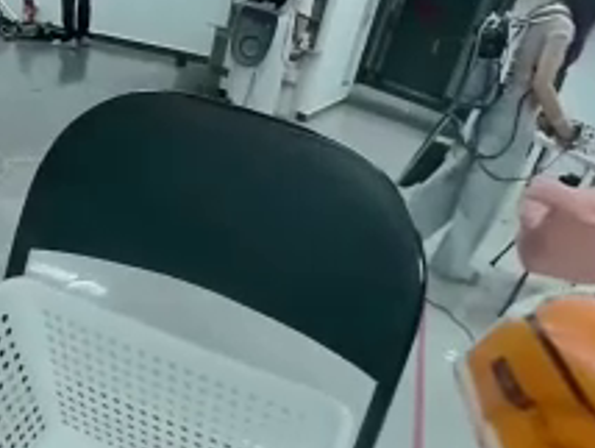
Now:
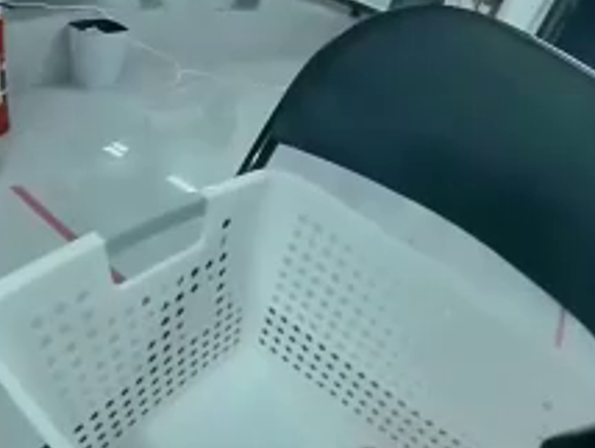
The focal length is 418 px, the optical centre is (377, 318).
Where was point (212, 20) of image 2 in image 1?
[35, 102]
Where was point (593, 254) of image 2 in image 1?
[305, 277]
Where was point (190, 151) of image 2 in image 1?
hidden
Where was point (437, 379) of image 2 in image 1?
[200, 422]
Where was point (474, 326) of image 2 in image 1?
[201, 371]
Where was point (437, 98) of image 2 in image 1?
[145, 177]
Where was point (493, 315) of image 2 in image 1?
[210, 358]
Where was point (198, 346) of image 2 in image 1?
[8, 439]
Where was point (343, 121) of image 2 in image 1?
[80, 214]
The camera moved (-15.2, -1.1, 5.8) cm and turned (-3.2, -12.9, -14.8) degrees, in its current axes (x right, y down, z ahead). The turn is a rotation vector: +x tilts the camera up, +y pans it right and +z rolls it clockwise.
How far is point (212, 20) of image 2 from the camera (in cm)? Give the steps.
Same point in image 1: (35, 102)
Lens distortion: too large to triangulate
Depth by eye ≈ 235.2 cm
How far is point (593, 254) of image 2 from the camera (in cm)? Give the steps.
Same point in image 1: (305, 277)
Lens distortion: too large to triangulate
Depth by eye ≈ 33.8 cm
